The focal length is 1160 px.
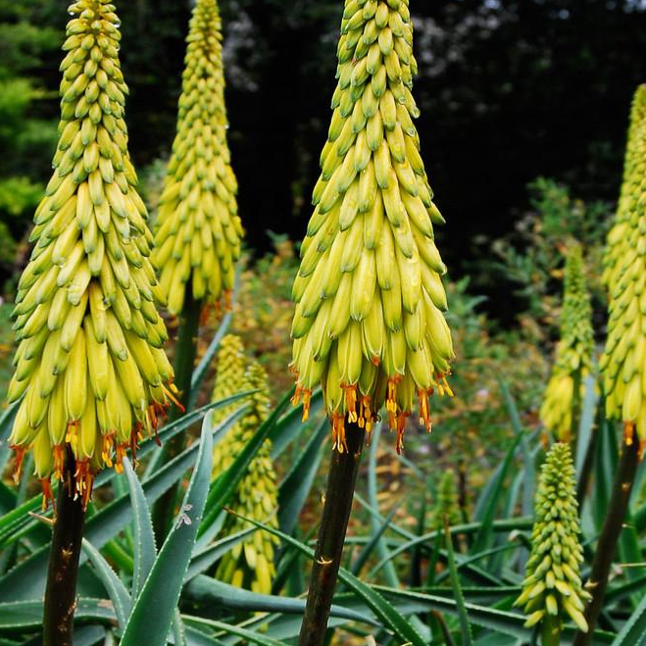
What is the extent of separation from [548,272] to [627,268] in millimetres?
7491

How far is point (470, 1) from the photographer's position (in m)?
13.5

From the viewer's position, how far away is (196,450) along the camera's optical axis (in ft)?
9.41

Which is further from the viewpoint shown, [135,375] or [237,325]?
[237,325]

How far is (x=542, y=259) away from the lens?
8.60m

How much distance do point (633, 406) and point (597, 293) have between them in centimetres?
656

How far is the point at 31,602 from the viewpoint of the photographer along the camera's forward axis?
2.81 meters

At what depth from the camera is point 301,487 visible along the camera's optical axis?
336 centimetres

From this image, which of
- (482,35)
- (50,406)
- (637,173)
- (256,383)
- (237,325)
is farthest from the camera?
(482,35)

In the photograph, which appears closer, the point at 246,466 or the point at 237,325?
the point at 246,466

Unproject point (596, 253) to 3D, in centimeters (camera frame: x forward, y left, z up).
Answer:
(848, -200, 51)

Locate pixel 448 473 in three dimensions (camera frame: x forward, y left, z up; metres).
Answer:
(3.77, -0.41, -0.49)

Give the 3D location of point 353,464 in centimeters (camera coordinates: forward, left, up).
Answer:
(179, -5, -22)

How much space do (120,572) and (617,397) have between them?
1.45 metres

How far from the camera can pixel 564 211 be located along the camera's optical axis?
30.1 ft

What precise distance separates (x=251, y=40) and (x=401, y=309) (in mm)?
12499

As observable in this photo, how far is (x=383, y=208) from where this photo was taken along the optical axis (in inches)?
70.4

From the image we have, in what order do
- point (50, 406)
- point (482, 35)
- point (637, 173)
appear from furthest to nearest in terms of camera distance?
point (482, 35)
point (637, 173)
point (50, 406)

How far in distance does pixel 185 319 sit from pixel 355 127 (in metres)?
1.34

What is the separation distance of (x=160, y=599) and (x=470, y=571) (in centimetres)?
159

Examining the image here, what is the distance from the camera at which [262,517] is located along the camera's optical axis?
312cm

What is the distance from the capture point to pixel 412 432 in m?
7.43

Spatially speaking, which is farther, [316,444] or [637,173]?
[316,444]
